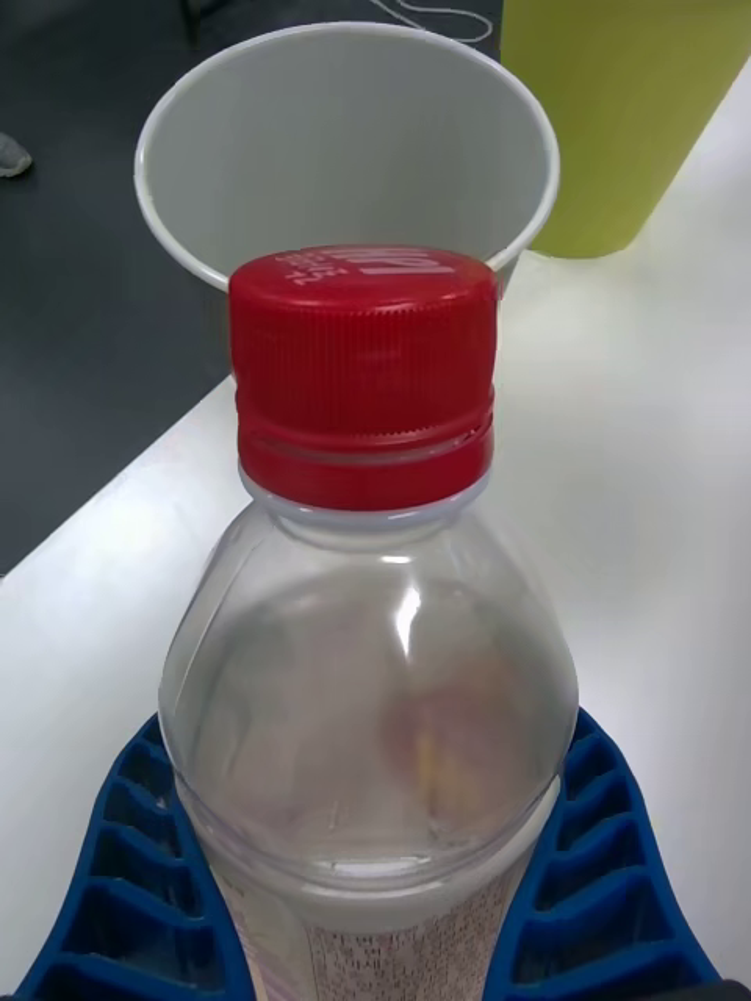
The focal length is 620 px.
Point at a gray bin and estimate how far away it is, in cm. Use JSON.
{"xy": [346, 174], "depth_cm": 41.6}
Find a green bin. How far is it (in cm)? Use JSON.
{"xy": [628, 110], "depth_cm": 43.1}
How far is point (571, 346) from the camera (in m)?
0.533
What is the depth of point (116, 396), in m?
1.422
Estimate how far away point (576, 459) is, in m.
0.488
